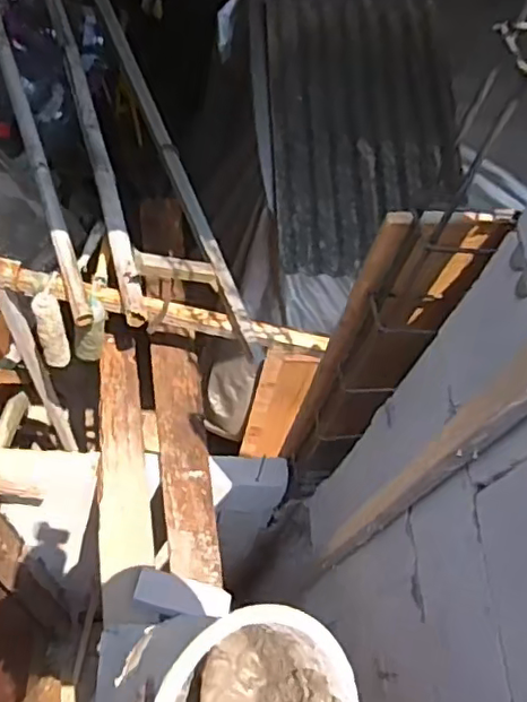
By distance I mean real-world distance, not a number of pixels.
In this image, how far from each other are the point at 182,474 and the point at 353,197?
1162 mm

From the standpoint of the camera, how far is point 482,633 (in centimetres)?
77.8

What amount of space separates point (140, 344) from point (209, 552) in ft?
1.864

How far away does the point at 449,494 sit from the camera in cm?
86.6

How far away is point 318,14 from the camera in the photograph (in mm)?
2624

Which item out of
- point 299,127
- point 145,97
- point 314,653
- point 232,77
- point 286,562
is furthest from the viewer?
point 232,77

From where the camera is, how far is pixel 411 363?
3.389 ft

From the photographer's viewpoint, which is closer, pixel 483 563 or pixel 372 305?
pixel 483 563

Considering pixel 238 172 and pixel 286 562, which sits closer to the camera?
pixel 286 562

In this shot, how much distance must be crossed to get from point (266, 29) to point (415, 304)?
5.988 feet

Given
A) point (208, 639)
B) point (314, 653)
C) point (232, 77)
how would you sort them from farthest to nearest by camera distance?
point (232, 77)
point (314, 653)
point (208, 639)

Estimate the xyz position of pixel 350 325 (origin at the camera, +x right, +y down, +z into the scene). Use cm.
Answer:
(13.3, -3.4, 107.9)

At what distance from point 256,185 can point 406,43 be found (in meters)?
0.837

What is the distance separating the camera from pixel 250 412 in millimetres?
2814

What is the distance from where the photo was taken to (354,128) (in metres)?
2.421

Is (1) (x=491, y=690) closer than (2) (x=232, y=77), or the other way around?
(1) (x=491, y=690)

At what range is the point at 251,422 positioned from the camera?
111.08 inches

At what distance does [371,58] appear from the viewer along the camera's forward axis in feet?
8.614

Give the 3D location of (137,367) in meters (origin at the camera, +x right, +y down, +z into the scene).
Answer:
(-0.319, 0.046, 1.634)

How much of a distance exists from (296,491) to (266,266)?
0.959 m

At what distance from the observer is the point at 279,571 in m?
1.626

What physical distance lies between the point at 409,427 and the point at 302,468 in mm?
513

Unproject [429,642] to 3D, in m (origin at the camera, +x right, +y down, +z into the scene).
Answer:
(0.239, 0.420, 0.915)
